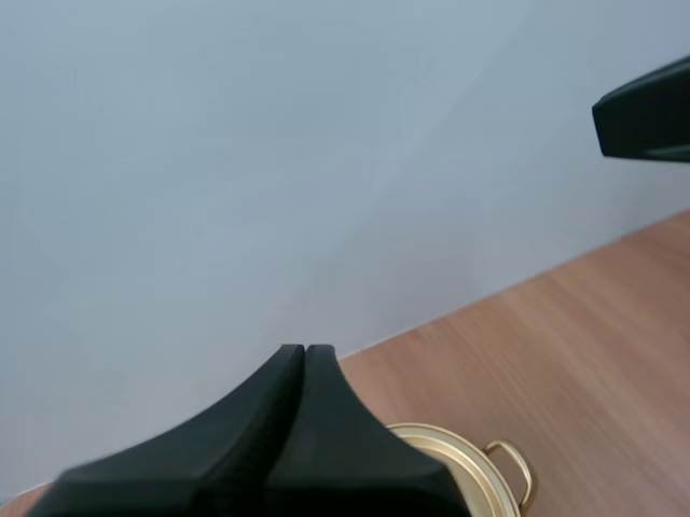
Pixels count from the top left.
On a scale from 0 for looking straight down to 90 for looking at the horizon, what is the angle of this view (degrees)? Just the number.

49

